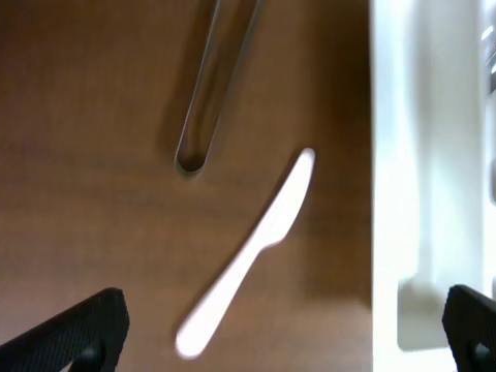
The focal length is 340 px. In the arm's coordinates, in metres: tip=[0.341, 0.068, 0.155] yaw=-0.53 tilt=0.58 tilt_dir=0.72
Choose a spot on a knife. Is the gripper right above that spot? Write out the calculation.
Knife: pixel (251, 253)
Where the gripper would land: (243, 248)
Error right in the image ≈ 0.006 m
Error up in the image ≈ -0.003 m
Image right, in the arm's axes = (cos(yaw), sin(yaw)) = (cos(-0.53), sin(-0.53)) = (0.863, -0.506)
Image up, in the arm's axes = (-sin(yaw), cos(yaw)) = (0.506, 0.863)
Move = error right · image right + error up · image up = 0.006 · (0.863, -0.506) + (-0.003) · (0.506, 0.863) = (0.004, -0.006) m
Target = tip + move = (0.341, 0.068) + (0.004, -0.006) = (0.345, 0.062) m
Length of the move = √(0.004² + (-0.006)²) = 0.007 m
Lined up (within 0.02 m)? 0.007 < 0.02, so yes
